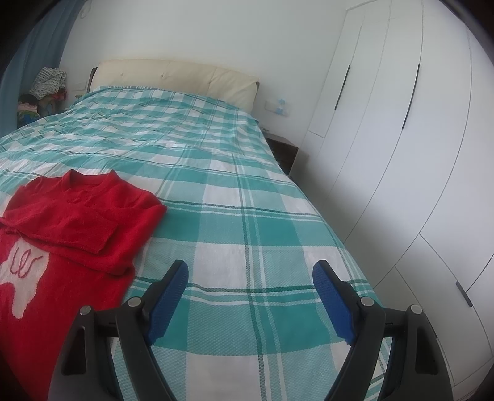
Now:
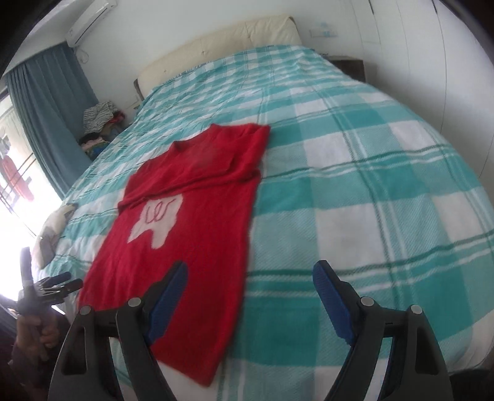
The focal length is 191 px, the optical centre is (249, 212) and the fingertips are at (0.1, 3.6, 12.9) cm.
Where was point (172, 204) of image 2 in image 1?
[38, 263]
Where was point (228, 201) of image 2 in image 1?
[91, 297]
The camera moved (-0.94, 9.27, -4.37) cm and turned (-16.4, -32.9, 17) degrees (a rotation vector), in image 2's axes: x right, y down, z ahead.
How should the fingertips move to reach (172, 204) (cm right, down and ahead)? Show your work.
Same point in image 1: (38, 263)
Lens distortion: too large to triangulate
Depth ≈ 32.4 cm
Right of the camera ≈ -13.8 cm
Down from the camera ≈ -1.4 cm
From the fingertips = (right, down, depth) - fingertips = (-13.8, -1.4, 32.4) - (0.1, 3.6, 12.9) = (-13.9, -5.0, 19.5) cm
If I closed now, would that point be between the fingertips? no
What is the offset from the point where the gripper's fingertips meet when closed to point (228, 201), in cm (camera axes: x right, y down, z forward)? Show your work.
Same point in image 1: (91, 297)
Lens distortion: too large to triangulate
Depth ≈ 28.0 cm
Right of the camera = (x - centre x) × depth / focal length = (228 - 249) × 28.0 / 191 = -3.1 cm
Down from the camera = (y - centre y) × depth / focal length = (201 - 212) × 28.0 / 191 = -1.6 cm
From the fingertips = (right, down, depth) - fingertips = (-3.1, -1.6, 28.0) - (0.1, 3.6, 12.9) = (-3.2, -5.2, 15.1) cm
If I closed now, would that point be between the fingertips? no
